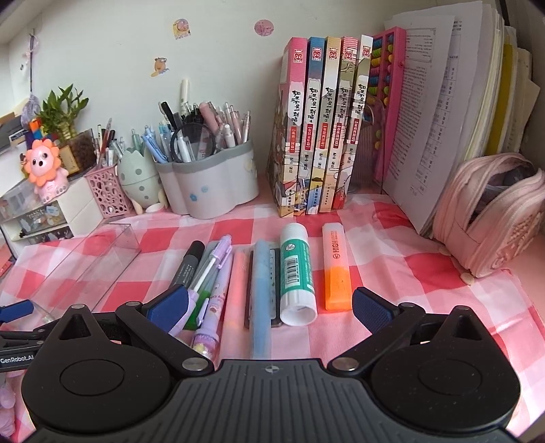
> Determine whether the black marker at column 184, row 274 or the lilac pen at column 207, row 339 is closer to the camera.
lilac pen
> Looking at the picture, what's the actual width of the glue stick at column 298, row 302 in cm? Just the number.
2.6
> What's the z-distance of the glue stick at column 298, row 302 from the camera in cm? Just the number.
18.6
